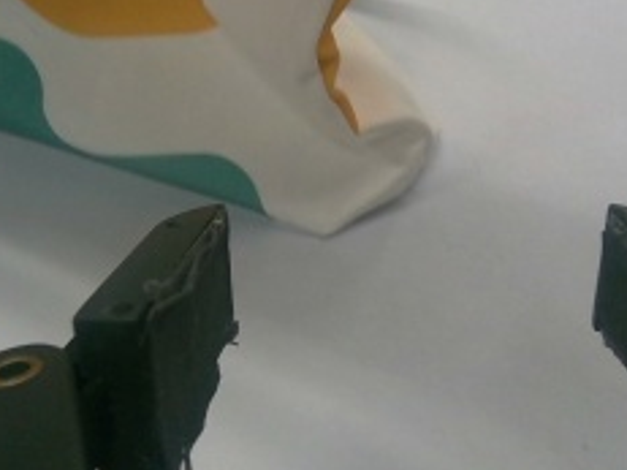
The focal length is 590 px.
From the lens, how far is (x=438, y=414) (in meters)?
0.176

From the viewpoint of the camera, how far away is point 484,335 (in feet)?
0.622

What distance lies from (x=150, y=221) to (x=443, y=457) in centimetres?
14.4

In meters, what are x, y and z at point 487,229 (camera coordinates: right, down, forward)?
(0.065, -0.002, 0.216)

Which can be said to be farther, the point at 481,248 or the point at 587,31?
the point at 587,31

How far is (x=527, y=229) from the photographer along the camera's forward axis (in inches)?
8.42

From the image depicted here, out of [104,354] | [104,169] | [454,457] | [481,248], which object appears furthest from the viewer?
[104,169]

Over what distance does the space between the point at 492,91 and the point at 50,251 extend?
0.201 meters

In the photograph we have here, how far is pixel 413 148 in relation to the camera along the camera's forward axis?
0.735 feet

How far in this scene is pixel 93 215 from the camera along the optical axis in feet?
0.818

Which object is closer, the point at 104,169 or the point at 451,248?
the point at 451,248

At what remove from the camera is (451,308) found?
198 millimetres

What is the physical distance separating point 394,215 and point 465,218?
27 millimetres

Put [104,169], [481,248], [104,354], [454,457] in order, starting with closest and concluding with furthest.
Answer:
[104,354] < [454,457] < [481,248] < [104,169]

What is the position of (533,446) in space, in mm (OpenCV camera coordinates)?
(63, 61, 166)

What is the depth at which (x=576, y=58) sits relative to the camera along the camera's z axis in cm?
27.2

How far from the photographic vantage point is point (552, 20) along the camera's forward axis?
0.293 meters

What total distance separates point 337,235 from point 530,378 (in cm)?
8.6

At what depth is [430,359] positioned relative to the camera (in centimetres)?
18.8

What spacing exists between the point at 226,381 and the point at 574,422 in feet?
0.351

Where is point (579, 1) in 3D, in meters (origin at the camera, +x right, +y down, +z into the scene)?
(0.143, -0.126, 0.300)

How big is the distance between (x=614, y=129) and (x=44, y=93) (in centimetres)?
22.8

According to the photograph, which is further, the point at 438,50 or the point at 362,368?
the point at 438,50
